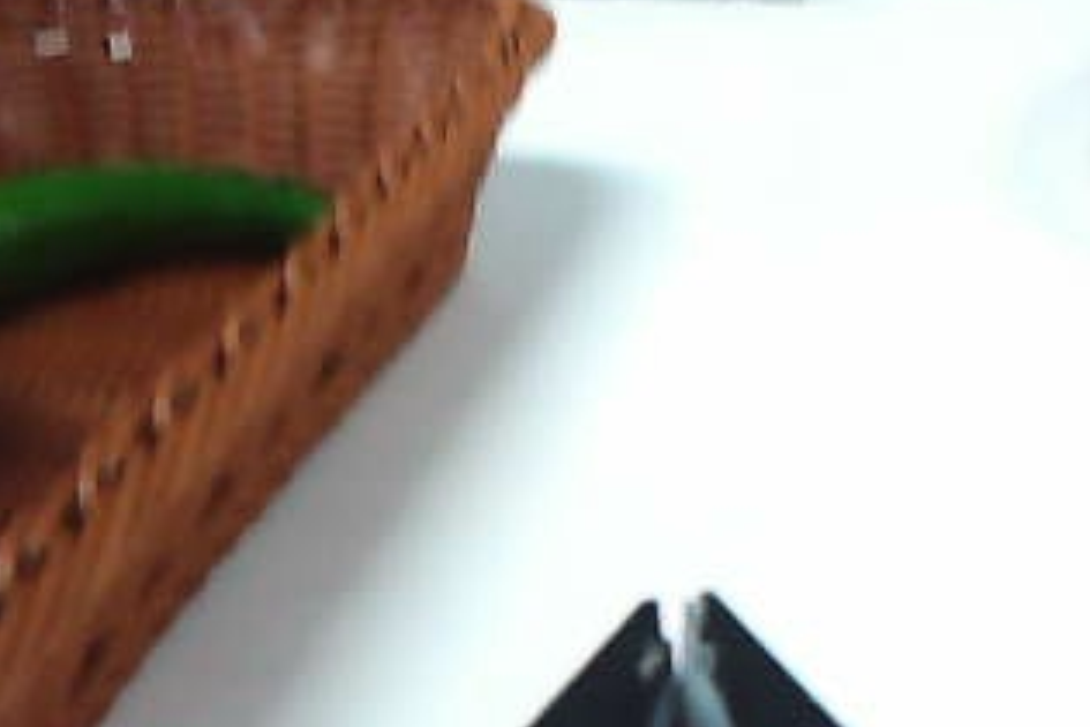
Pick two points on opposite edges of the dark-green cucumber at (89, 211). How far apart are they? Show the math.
Actual size ~ 2.7 cm
Edges: (81, 168), (103, 276)
Apparent size = sqrt((103 - 81)**2 + (276 - 168)**2) = 110 px
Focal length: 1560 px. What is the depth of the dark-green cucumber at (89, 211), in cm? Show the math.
Depth = focal length * actual size / apparent size = 1560 * 2.7 / 110 = 38.3 cm
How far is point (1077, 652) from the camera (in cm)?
28.3
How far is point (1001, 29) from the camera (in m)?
0.54
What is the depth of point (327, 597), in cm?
31.1
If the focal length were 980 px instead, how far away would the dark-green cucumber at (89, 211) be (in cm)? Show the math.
Depth = focal length * actual size / apparent size = 980 * 2.7 / 110 = 24.1 cm
